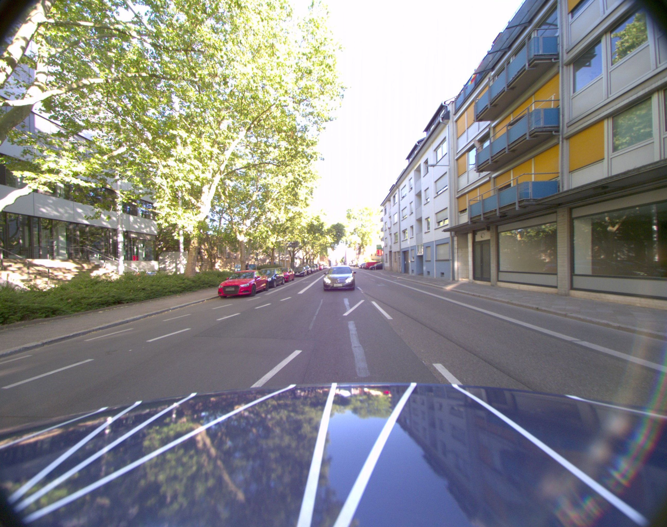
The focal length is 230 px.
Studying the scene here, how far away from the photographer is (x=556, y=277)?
9.39m

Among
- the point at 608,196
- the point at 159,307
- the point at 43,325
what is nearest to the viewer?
the point at 43,325

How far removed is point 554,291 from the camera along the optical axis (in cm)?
947

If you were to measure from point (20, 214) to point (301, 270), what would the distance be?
2362cm

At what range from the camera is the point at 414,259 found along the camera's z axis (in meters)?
27.3

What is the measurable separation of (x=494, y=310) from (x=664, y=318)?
3.61 metres

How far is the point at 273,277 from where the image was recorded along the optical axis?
17150 millimetres

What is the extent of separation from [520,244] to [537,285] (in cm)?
340

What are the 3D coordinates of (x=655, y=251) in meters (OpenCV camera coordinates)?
(17.32, -0.78, 12.67)

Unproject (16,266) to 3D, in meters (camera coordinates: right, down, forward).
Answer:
(-16.86, 0.03, 12.40)

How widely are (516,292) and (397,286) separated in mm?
6912

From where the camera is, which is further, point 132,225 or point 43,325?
point 132,225

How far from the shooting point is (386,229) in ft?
136

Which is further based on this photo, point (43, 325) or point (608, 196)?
point (608, 196)

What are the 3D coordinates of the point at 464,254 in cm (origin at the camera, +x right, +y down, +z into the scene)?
(928, -84, 1683)

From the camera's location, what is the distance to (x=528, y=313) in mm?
7688

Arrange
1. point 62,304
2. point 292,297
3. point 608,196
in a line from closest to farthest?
1. point 608,196
2. point 62,304
3. point 292,297

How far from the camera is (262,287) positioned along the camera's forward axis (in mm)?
14008

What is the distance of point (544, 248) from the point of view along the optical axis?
12735 mm

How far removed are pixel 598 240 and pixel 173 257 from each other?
46519mm

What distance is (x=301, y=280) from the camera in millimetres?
25616

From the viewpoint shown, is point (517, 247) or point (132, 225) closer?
point (517, 247)

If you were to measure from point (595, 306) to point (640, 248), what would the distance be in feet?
32.1
